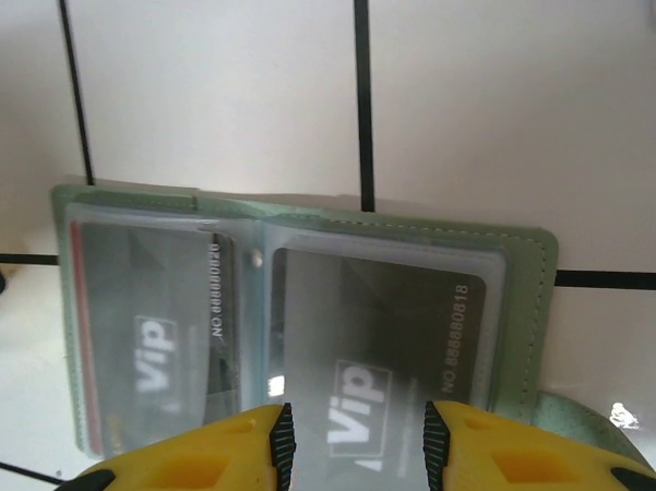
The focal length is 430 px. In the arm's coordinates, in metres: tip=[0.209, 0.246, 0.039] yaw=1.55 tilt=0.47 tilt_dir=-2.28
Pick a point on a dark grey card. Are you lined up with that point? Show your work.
Dark grey card: pixel (382, 316)
Going straight down, the gripper lands at: (385, 387)
Gap right in the picture ≈ 0.000 m
Gap up in the picture ≈ 0.018 m
Picture right, in the arm's axes = (cos(yaw), sin(yaw)) = (cos(1.55), sin(1.55)) = (0.021, 1.000)
Picture up, in the arm's axes = (-sin(yaw), cos(yaw)) = (-1.000, 0.021)
Move = gap right · picture right + gap up · picture up = 0.000 · (0.021, 1.000) + 0.018 · (-1.000, 0.021) = (-0.018, 0.000) m
Goal = tip + move = (0.209, 0.246) + (-0.018, 0.000) = (0.191, 0.246) m
Distance to move = √((-0.018)² + 0.000²) = 0.018 m
Lined up (within 0.02 m)? 0.018 < 0.02, so yes
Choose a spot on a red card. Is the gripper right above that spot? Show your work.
Red card: pixel (83, 327)
Going straight down, the gripper lands at: (385, 387)
Gap right in the picture ≈ -0.104 m
Gap up in the picture ≈ 0.006 m
Picture right, in the arm's axes = (cos(yaw), sin(yaw)) = (cos(1.55), sin(1.55)) = (0.021, 1.000)
Picture up, in the arm's axes = (-sin(yaw), cos(yaw)) = (-1.000, 0.021)
Move = gap right · picture right + gap up · picture up = -0.104 · (0.021, 1.000) + 0.006 · (-1.000, 0.021) = (-0.008, -0.104) m
Goal = tip + move = (0.209, 0.246) + (-0.008, -0.104) = (0.201, 0.142) m
Distance to move = √((-0.008)² + (-0.104)²) = 0.104 m
Lined up (within 0.02 m)? 0.104 ≥ 0.02, so no
